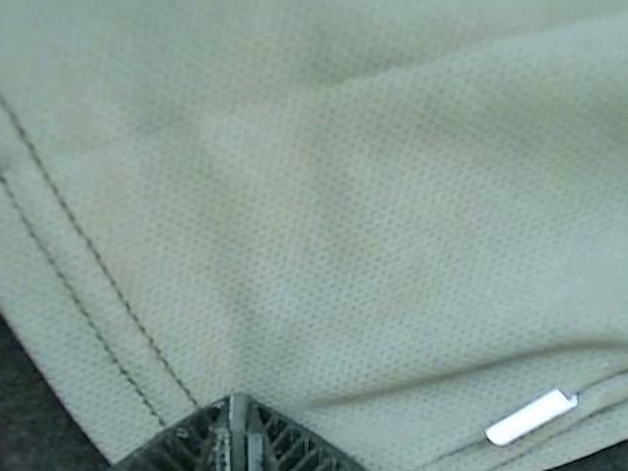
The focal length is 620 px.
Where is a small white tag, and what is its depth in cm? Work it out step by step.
Pixel: (532, 417)
Edge pixels: (489, 440), (570, 395)
Size in the image = √((570 - 489)² + (440 - 395)²) = 93 px
Actual size ≈ 2.2 cm
Depth = focal length × actual size / size in the image = 620 × 2.2 / 93 = 14.7 cm
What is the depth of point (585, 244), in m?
0.147
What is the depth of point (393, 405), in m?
0.147
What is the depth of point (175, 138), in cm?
13.7
